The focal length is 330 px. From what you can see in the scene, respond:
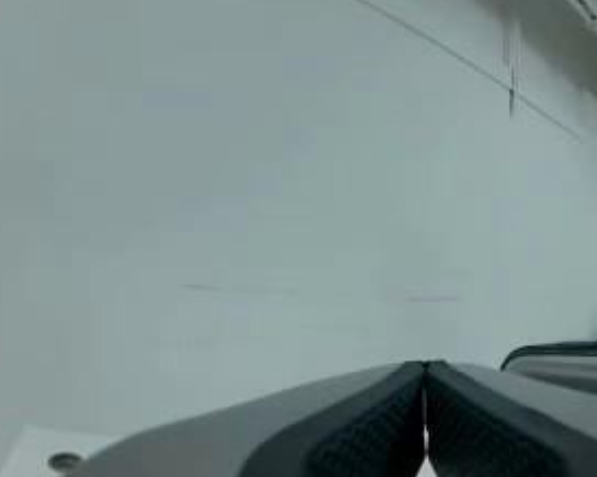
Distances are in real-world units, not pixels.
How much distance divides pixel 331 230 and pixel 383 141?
1.219 feet

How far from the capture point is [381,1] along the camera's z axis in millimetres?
1087

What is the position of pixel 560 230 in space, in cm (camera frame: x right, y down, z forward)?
(142.3, -0.9, 143.6)

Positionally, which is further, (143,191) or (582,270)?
(582,270)

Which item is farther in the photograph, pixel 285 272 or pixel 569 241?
pixel 569 241

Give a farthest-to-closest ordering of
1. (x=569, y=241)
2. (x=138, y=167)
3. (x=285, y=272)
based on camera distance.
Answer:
1. (x=569, y=241)
2. (x=285, y=272)
3. (x=138, y=167)

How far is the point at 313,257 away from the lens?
103.2 centimetres

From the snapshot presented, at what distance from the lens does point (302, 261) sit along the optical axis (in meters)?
1.022

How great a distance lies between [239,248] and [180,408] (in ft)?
1.542

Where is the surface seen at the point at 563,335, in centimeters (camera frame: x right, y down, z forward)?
(143.1, 61.5, 144.3)

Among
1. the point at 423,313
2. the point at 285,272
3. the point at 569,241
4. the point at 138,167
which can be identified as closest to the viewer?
the point at 138,167

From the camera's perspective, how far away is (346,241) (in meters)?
1.064

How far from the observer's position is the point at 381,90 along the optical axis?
1.094 meters

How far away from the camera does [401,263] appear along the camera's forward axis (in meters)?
1.126

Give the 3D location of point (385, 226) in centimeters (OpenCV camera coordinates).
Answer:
(29.3, -3.9, 110.7)

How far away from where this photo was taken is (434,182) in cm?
116.6

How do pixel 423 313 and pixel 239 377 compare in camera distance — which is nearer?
pixel 239 377

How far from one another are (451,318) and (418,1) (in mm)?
1366

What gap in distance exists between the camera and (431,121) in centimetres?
116.3

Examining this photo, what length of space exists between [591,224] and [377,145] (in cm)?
167.8

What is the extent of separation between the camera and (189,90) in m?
0.914

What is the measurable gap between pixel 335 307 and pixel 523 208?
1057 mm

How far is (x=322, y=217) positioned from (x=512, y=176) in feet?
3.245
